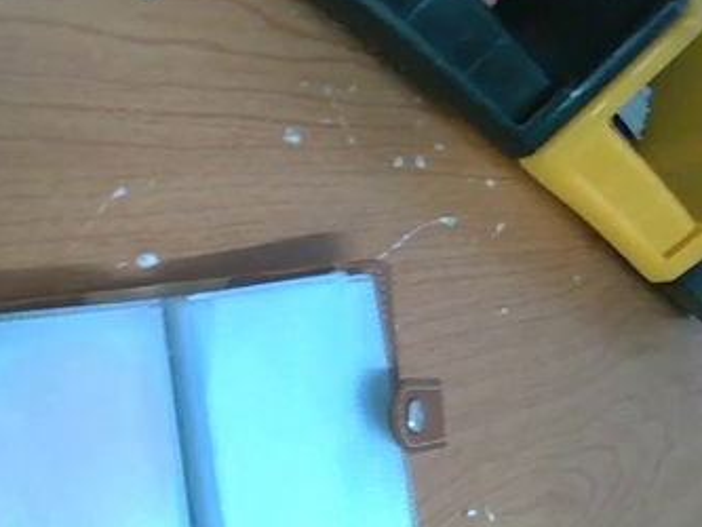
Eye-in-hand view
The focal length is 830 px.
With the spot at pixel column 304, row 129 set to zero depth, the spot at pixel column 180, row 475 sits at -67 mm.
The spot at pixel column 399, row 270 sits 285 mm from the camera.
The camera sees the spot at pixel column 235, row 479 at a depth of 201 mm.
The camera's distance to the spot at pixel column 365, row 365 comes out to 234 mm.
